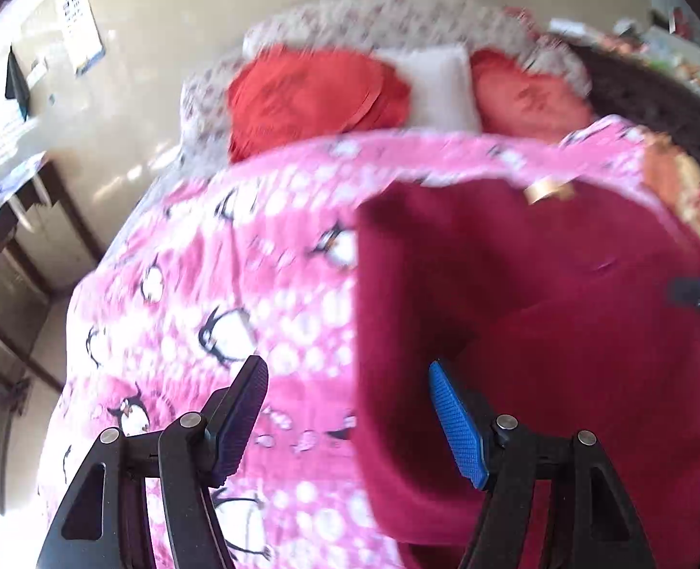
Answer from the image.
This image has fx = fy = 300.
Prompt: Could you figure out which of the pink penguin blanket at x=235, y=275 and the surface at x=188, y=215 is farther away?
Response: Between the pink penguin blanket at x=235, y=275 and the surface at x=188, y=215, the greater distance from the camera belongs to the surface at x=188, y=215.

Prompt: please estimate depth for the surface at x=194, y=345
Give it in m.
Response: In camera coordinates, the surface at x=194, y=345 has a depth of 0.211 meters.

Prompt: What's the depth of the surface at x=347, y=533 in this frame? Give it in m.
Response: Along the camera's viewing axis, the surface at x=347, y=533 is 0.131 meters out.

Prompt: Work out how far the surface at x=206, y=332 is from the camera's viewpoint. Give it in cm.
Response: The distance from the camera to the surface at x=206, y=332 is 21.1 centimeters.

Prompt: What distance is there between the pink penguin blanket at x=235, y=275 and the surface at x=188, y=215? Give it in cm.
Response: The Euclidean distance from the pink penguin blanket at x=235, y=275 to the surface at x=188, y=215 measures 15.8 centimeters.

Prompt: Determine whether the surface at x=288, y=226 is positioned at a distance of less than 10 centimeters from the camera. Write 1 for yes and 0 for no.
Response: 0

